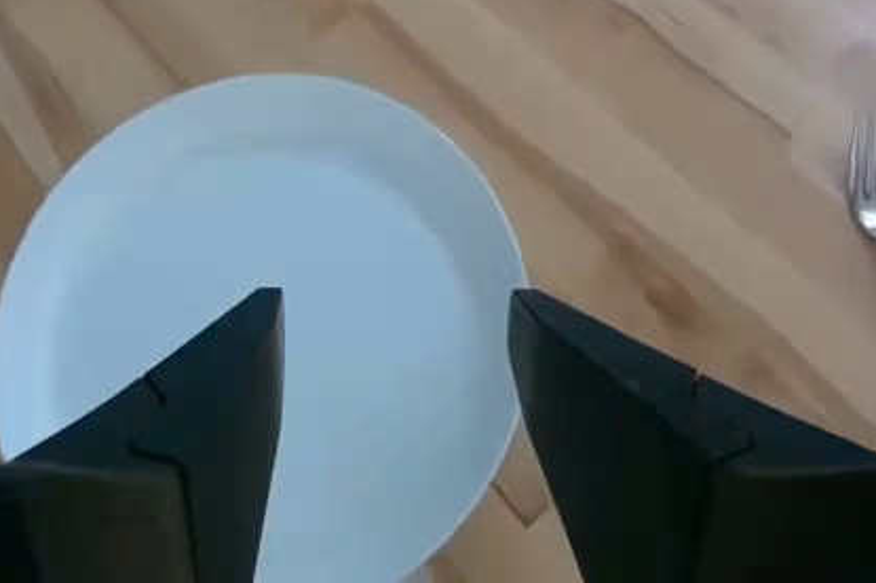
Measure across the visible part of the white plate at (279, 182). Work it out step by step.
Physical size: about 25.7 cm
Edge pixels: (45, 203), (512, 431)
Size in pixels = sqrt((512 - 45)^2 + (431 - 203)^2) = 520 px
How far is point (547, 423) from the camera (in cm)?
9.3
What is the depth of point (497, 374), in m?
0.319
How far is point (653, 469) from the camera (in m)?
0.069
